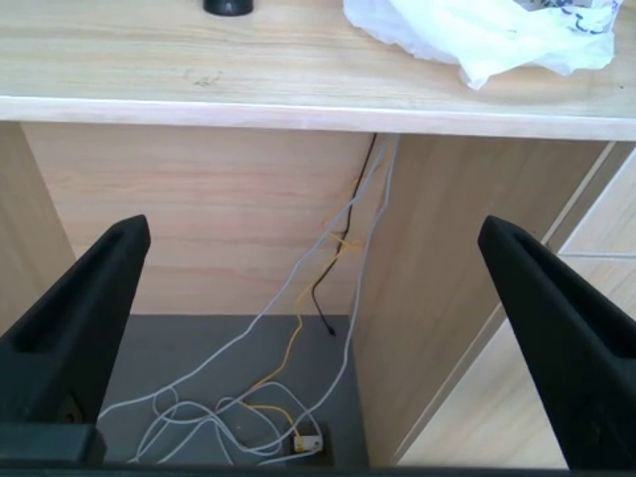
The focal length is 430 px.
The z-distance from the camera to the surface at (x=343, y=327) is 134.4 centimeters.
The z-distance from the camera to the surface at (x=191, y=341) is 127.2 centimeters.
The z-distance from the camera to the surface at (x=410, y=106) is 33.4 centimeters.
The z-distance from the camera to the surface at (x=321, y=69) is 37.6 centimeters.
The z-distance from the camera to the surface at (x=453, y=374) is 66.3 centimeters.
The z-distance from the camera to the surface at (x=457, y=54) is 34.6 centimeters.
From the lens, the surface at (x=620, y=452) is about 8.2 centimeters away.
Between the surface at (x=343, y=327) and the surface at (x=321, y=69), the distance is 105.5 centimeters.
